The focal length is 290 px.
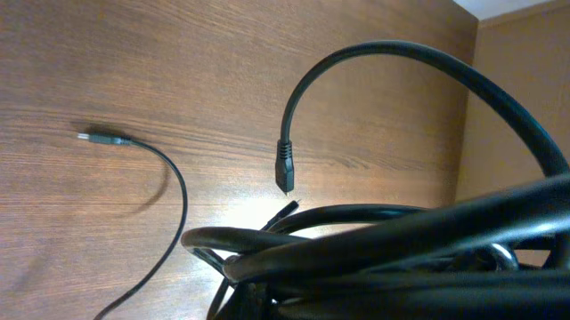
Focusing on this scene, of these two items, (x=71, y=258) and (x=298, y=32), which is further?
(x=298, y=32)

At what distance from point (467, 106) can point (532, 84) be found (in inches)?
5.56

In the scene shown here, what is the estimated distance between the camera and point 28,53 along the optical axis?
291mm

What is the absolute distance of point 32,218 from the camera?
0.306 meters

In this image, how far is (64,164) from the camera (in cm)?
31.6

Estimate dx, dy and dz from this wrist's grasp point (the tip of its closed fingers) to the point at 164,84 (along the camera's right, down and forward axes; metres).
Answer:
(-0.152, -0.129, 0.268)

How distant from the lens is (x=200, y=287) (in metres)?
0.417

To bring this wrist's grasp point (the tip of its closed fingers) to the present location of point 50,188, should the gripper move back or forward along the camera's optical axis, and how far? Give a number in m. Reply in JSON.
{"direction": "forward", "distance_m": 0.216}

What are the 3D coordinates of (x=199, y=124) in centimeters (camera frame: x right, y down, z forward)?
(-11.8, -5.0, 39.2)

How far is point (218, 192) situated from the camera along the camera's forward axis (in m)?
0.418

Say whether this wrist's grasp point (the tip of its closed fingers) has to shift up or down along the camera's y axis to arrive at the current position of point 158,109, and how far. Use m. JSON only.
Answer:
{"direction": "up", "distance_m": 0.098}

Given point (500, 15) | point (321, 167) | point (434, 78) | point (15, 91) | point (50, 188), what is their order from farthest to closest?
1. point (500, 15)
2. point (434, 78)
3. point (321, 167)
4. point (50, 188)
5. point (15, 91)

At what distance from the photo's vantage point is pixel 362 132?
56.6 centimetres

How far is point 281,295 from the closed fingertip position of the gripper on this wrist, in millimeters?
27

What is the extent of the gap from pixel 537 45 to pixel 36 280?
1.023 metres

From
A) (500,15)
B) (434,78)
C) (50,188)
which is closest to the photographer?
(50,188)

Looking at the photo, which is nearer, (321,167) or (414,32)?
(321,167)

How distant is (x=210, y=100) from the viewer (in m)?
0.398

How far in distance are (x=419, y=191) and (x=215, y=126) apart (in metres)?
0.526

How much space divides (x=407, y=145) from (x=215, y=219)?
457mm

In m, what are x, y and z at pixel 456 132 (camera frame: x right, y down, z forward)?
(0.453, -0.074, 0.763)

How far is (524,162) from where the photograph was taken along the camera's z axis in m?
0.682

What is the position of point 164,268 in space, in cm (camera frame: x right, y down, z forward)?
(-16.3, 14.6, 38.6)

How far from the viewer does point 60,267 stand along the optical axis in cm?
32.3

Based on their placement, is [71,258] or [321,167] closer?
[71,258]

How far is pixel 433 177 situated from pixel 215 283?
57.3cm

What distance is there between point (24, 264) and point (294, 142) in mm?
369
